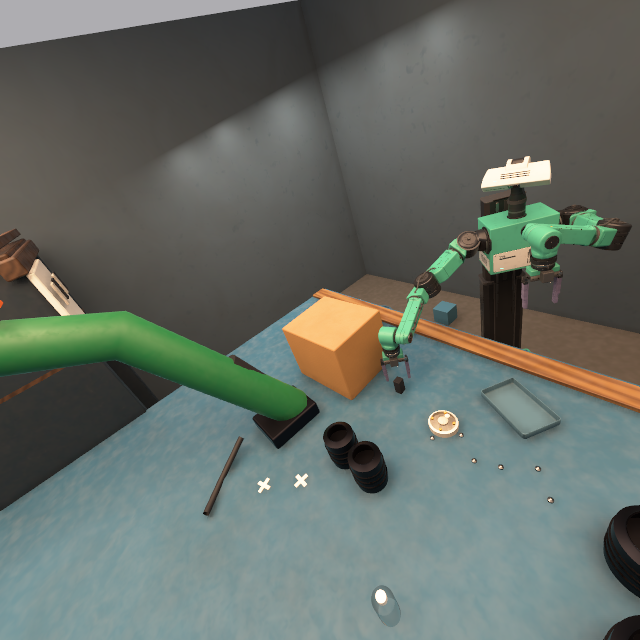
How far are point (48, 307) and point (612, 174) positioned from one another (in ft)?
9.763

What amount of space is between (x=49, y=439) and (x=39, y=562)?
0.532 meters

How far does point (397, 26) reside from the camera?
86.57 inches

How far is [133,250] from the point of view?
2387mm

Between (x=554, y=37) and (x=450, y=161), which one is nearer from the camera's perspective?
(x=554, y=37)

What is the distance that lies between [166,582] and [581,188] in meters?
2.803

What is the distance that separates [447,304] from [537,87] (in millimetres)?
1532

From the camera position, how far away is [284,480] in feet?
3.904

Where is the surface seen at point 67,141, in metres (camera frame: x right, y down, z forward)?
(-1.598, -1.129, 2.010)

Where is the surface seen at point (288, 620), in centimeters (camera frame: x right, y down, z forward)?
(-8.4, 80.5, 85.1)

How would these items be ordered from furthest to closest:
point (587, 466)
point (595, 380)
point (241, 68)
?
point (241, 68), point (595, 380), point (587, 466)

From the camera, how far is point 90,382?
5.188 ft

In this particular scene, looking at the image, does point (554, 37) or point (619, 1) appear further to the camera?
point (554, 37)

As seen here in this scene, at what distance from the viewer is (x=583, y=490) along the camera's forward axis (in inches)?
35.10

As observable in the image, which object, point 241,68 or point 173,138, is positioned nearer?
point 173,138

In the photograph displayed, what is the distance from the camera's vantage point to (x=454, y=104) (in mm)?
2199

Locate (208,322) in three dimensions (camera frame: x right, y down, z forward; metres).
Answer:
(-1.017, 0.023, 2.897)

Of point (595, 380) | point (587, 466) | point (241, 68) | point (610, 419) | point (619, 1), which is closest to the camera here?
point (587, 466)

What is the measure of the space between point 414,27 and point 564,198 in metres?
1.505

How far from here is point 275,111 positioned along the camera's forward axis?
276.1 centimetres

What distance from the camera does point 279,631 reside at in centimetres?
83.8

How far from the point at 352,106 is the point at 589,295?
242.4cm

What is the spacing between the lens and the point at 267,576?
0.950 metres
